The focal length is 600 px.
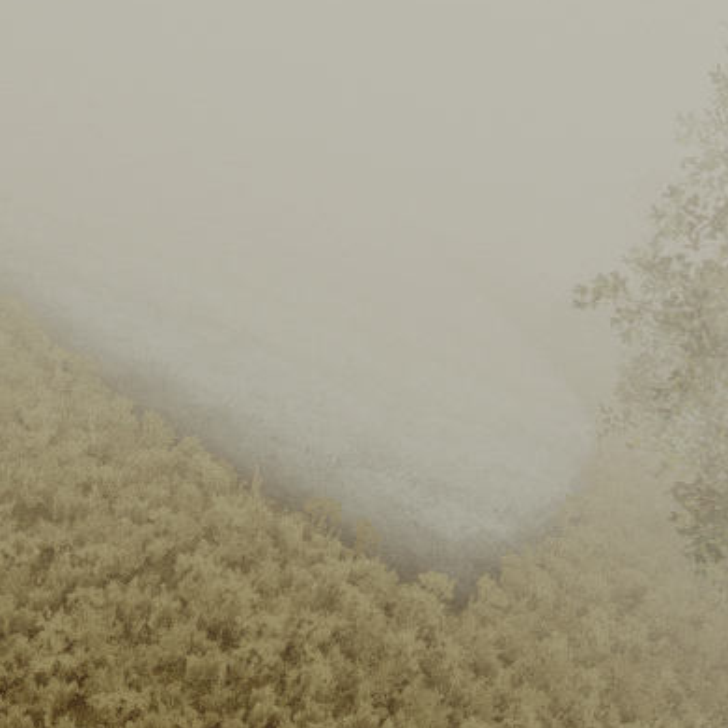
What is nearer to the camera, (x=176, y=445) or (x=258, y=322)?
(x=176, y=445)

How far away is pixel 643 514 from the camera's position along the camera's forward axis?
14.8m

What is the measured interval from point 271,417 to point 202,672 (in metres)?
7.26

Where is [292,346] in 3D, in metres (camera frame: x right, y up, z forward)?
(-2.23, 0.47, 18.66)

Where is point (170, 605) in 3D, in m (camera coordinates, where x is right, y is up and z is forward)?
(-2.26, -2.85, 6.72)

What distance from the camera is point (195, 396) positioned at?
12665 mm

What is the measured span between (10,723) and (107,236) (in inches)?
777

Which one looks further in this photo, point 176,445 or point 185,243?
point 185,243

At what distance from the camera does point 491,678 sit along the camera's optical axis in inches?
307

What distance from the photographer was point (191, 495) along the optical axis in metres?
8.90

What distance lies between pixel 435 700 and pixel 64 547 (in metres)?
4.78

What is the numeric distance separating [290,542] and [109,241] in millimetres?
16691

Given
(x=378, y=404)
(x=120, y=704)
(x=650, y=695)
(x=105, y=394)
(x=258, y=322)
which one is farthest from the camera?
(x=258, y=322)

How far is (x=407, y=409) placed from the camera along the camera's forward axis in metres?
17.3

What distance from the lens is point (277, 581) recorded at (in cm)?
778

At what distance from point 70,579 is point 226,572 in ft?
6.02

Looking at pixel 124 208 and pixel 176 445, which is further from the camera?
pixel 124 208

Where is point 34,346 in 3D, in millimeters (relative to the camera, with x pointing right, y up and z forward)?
(-6125, 285, 11120)

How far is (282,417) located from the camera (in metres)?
13.4

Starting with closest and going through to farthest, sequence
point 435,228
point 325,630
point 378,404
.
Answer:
point 325,630
point 378,404
point 435,228
